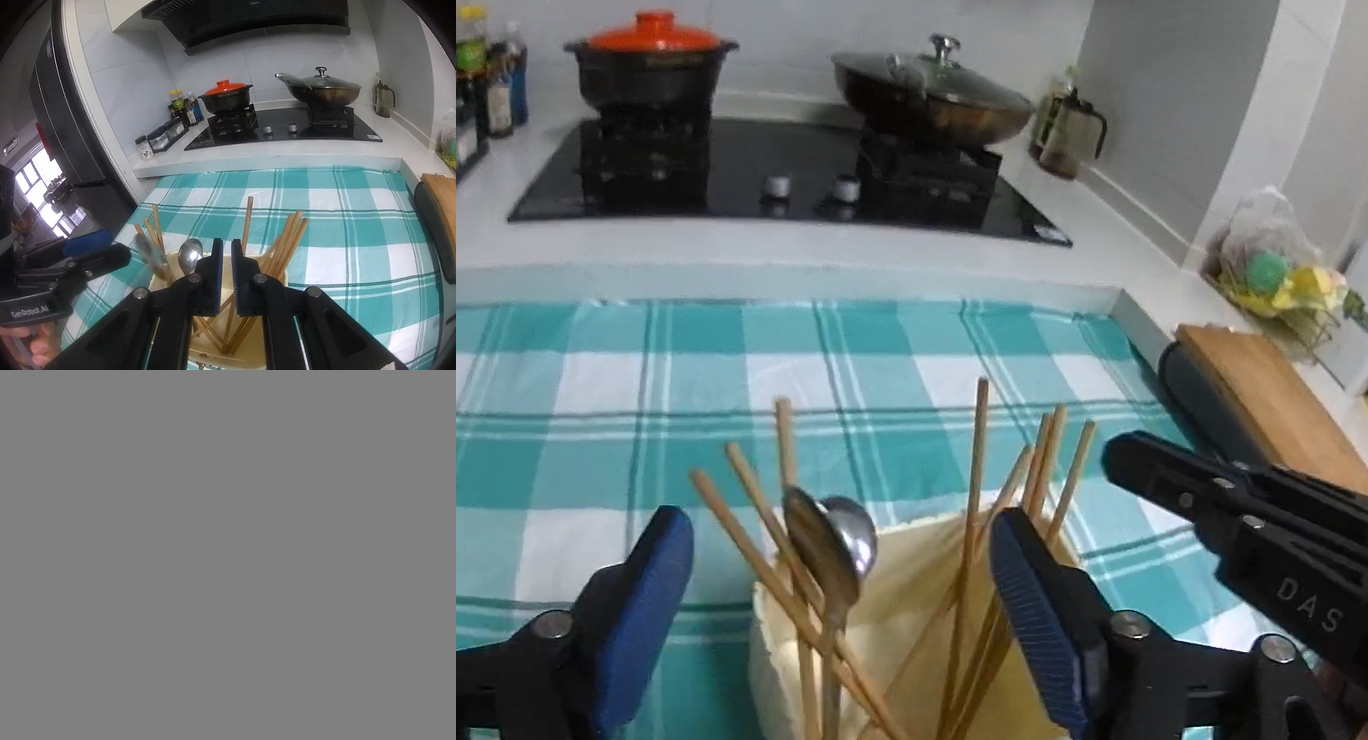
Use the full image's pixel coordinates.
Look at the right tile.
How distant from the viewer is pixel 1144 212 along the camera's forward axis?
905 millimetres

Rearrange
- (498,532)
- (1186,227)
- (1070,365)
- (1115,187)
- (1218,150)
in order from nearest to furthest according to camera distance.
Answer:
1. (498,532)
2. (1070,365)
3. (1218,150)
4. (1186,227)
5. (1115,187)

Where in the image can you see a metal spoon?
[854,543]

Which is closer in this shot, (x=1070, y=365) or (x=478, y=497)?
(x=478, y=497)

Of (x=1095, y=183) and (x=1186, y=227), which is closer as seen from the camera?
(x=1186, y=227)

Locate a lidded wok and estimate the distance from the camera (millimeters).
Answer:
(931, 89), 631 millimeters

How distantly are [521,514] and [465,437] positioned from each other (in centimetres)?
10.0

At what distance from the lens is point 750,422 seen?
0.43m

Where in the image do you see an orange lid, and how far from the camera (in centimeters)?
(653, 36), 53.6 centimeters

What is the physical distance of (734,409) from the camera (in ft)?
1.43

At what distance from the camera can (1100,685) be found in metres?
0.07

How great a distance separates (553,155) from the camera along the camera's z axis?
23.98 inches

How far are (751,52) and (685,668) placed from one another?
0.97m

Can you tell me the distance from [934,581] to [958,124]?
58.8 centimetres

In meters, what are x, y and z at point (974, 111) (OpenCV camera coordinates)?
(0.091, -0.341, 0.660)

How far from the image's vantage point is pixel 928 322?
0.59 metres

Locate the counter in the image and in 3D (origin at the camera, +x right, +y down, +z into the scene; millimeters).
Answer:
(535,411), at (-308, 34, 369)

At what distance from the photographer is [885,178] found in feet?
2.50

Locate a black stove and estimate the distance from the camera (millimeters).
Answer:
(789,183), 617 millimeters

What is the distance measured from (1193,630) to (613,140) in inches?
33.02

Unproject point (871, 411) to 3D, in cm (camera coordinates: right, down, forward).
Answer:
(-3.5, 3.6, 47.8)

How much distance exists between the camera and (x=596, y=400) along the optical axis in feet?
1.30
